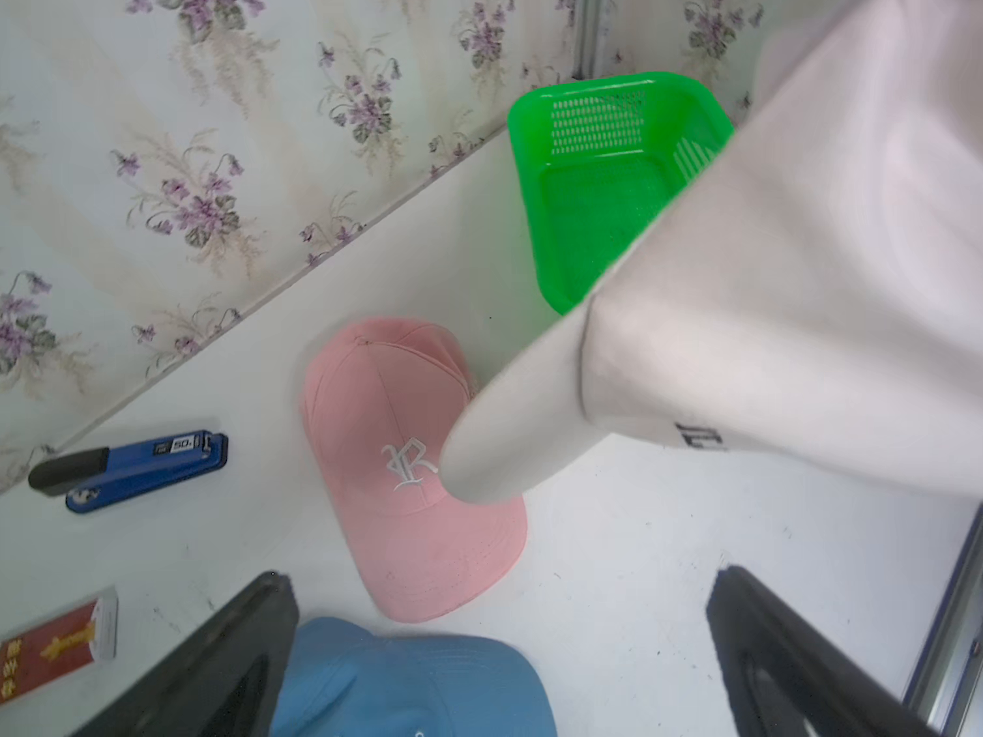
1. With y measured upward from the image's bottom edge, is the y of the blue cap at (365, 686) less than the y of the pink cap at (387, 393)?
yes
2. Measuring the pink cap at (387, 393)'s sideways offset from the gripper along the camera's left-to-right axis, is it positive or negative?
negative
